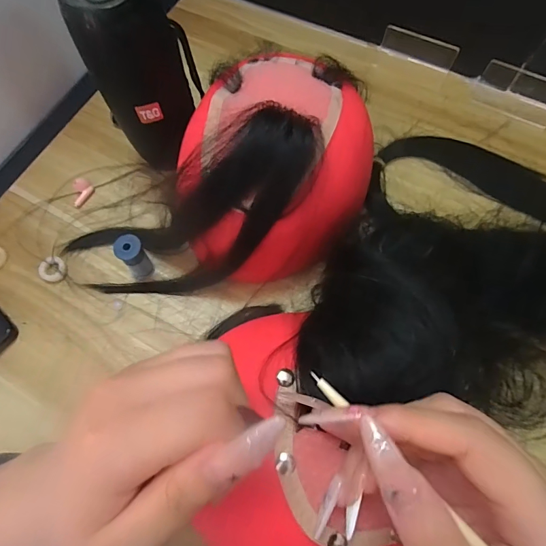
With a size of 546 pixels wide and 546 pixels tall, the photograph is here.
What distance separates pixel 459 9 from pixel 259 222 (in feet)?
1.754

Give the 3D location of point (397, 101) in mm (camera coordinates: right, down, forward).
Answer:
(137, -192, 443)

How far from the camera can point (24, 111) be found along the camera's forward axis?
39.5 cm

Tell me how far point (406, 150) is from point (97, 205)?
0.320 metres

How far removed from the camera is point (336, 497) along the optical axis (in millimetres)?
183

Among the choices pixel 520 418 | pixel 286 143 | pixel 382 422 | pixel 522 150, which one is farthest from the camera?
pixel 522 150

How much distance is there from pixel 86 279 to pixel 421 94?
404 millimetres

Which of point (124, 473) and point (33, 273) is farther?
point (33, 273)

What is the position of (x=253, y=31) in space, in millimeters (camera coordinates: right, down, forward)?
(-25, -292, 462)

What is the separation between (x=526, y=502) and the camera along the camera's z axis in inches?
5.87

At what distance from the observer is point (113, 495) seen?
0.448 feet

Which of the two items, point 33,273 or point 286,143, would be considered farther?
point 33,273

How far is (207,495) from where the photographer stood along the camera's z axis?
0.462ft

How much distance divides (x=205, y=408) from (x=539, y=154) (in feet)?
1.409

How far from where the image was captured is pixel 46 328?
1.114 feet

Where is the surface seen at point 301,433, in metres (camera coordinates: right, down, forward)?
(0.013, 0.079, 0.206)

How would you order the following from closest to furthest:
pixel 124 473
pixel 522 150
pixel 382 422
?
pixel 124 473
pixel 382 422
pixel 522 150

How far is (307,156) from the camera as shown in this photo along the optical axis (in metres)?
0.269

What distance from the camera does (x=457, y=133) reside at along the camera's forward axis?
428 millimetres

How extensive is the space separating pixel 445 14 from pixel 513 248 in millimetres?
441

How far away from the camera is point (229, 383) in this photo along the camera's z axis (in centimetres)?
15.3

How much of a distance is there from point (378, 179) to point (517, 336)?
181 mm

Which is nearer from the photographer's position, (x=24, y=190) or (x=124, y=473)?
(x=124, y=473)
